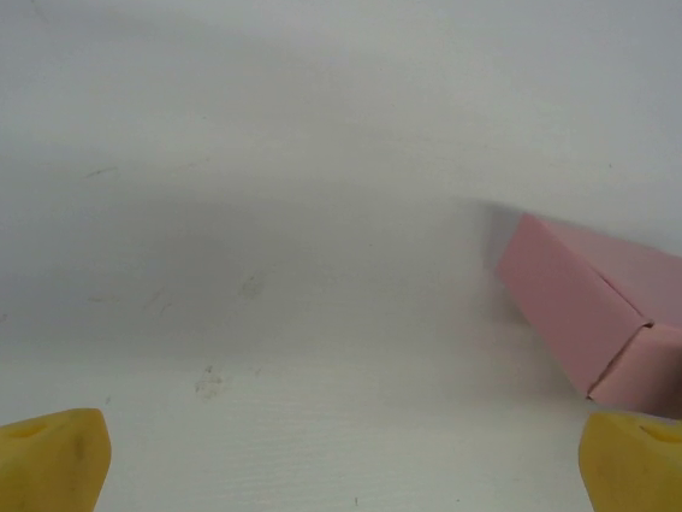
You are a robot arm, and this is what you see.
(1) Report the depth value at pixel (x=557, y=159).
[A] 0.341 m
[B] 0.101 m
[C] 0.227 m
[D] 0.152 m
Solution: A
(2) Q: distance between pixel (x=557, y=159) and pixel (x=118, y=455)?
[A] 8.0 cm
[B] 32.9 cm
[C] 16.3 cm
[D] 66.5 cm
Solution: B
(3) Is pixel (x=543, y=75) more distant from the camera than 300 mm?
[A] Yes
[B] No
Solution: A
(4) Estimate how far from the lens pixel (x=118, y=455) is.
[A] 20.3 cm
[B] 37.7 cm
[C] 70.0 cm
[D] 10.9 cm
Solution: A
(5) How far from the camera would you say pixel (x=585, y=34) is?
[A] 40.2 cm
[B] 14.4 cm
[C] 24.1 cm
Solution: A
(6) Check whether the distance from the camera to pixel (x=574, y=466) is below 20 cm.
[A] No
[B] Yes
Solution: A
